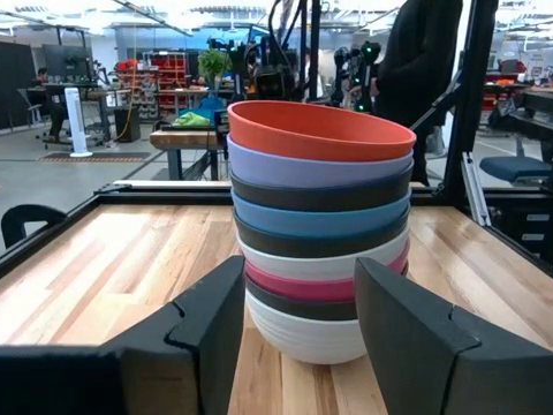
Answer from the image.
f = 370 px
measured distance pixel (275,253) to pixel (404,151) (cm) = 11.4
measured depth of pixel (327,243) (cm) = 25.9
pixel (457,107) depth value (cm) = 72.0
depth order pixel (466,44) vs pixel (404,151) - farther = pixel (466,44)
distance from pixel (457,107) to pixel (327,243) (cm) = 59.8
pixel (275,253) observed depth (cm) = 27.1
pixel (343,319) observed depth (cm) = 28.5
